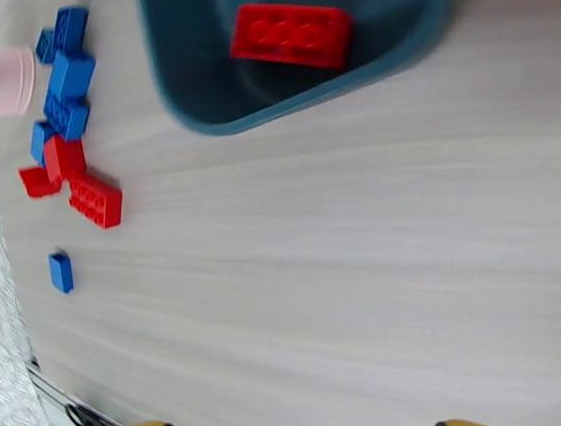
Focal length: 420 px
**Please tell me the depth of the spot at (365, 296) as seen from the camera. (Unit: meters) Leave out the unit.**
0.243

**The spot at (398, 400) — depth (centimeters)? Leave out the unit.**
24.2

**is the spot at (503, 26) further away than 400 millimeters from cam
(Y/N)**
N.

